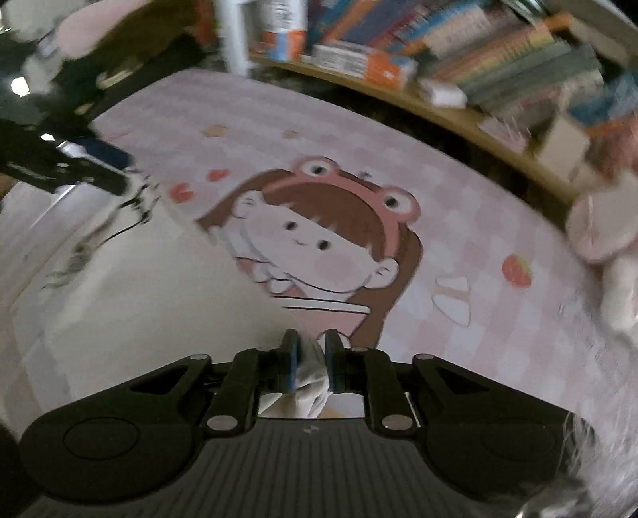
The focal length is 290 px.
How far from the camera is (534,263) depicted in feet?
0.812

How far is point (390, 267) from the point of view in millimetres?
249

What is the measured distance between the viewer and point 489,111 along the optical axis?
0.319 m

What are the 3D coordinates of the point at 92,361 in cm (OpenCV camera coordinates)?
(-14.8, 6.6, 15.8)

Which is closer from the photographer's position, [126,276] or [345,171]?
[126,276]

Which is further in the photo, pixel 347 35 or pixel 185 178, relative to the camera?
pixel 347 35

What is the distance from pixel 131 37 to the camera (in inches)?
16.38

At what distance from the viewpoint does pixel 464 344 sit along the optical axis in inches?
8.25

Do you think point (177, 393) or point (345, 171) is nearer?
point (177, 393)

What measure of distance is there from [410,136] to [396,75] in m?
0.093

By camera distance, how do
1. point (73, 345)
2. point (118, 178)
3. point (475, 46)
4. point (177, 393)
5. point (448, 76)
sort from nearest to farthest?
point (177, 393) < point (73, 345) < point (118, 178) < point (475, 46) < point (448, 76)

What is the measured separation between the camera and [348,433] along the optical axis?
53 mm

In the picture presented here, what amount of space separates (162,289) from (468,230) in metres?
0.281

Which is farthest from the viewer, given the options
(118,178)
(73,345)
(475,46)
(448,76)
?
(448,76)

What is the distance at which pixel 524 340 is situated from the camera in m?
0.205

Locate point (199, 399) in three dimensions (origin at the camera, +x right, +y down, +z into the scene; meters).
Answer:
(-0.029, 0.036, 0.070)

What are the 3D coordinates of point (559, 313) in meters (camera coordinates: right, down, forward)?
(0.250, 0.048, 0.216)

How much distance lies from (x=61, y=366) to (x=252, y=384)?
190mm

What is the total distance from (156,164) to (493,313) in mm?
418

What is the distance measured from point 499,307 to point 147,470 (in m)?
0.273

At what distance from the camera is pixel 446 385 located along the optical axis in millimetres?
67

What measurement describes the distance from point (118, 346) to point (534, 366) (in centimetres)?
32.7

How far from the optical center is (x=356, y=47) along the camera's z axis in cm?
36.5
